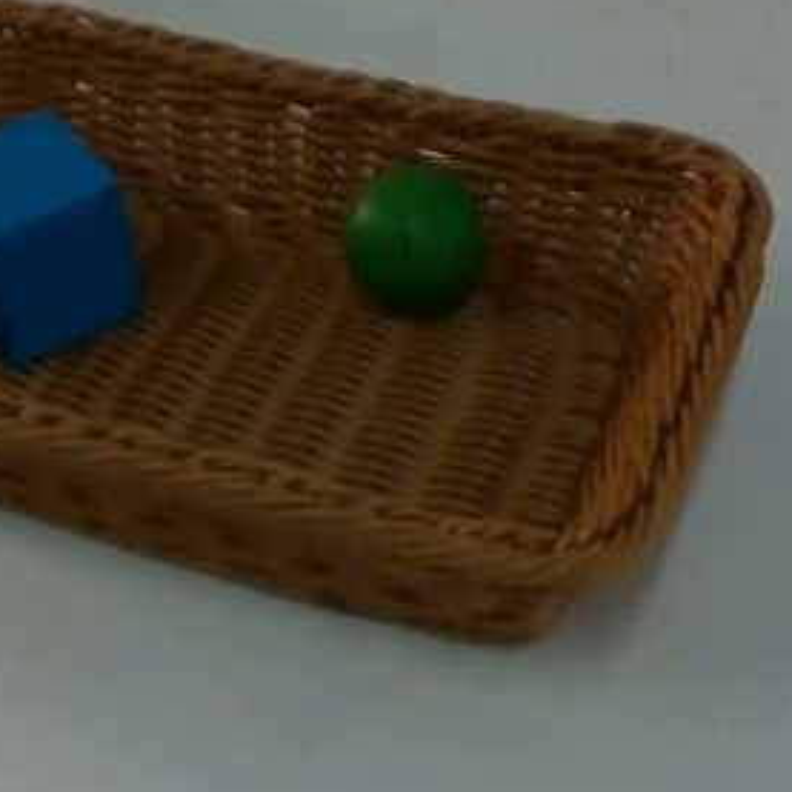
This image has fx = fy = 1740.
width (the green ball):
0.042 m
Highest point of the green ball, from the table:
0.053 m
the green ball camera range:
0.530 m
